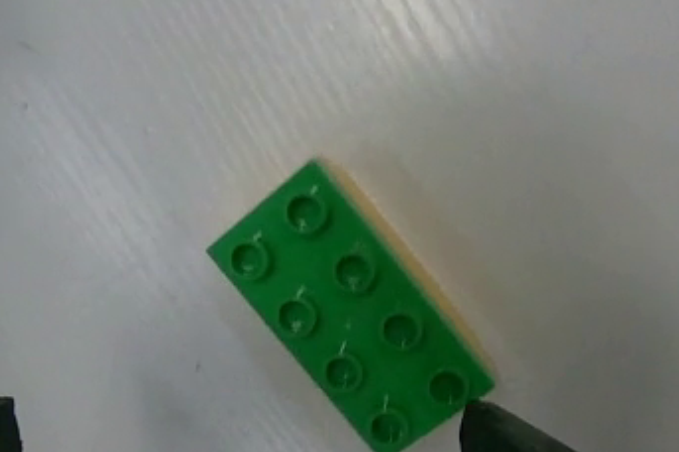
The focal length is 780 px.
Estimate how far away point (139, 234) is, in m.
0.204
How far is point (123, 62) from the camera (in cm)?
19.3
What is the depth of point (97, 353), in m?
0.215
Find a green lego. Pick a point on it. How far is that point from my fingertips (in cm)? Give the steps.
Where the fingertips would meet: pixel (236, 419), depth ≈ 14.9 cm
Green lego: pixel (309, 260), depth ≈ 16.7 cm
Forward = object depth - fingertip depth = 16.7 - 14.9 = 1.8 cm
Right of the fingertips ≈ 1.5 cm
Down from the fingertips ≈ -3.2 cm
Total distance = sqrt(forward^2 + right^2 + down^2) = sqrt(1.8^2 + 1.5^2 + (-3.2)^2) = 4.0 cm
